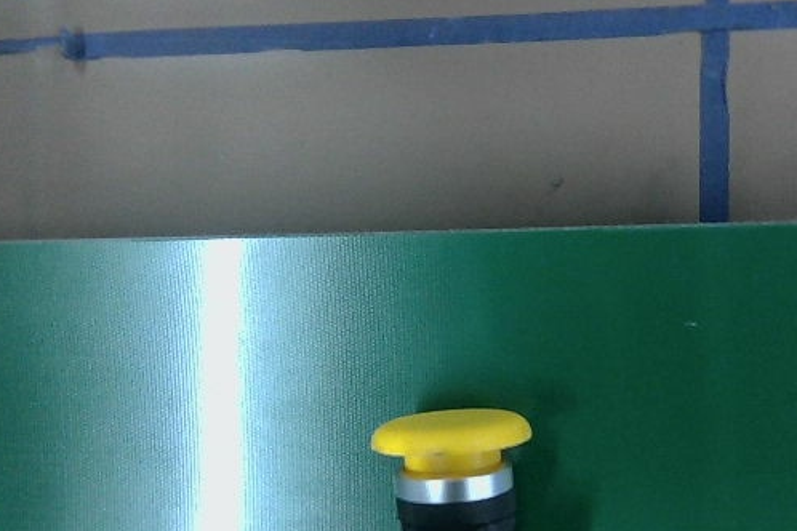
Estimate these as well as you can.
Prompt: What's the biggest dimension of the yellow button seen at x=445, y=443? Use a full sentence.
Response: The estimated length of the yellow button seen at x=445, y=443 is 4.0 cm.

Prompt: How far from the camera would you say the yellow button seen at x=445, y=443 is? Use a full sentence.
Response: Measured from the camera, the yellow button seen at x=445, y=443 is 18.4 cm away.

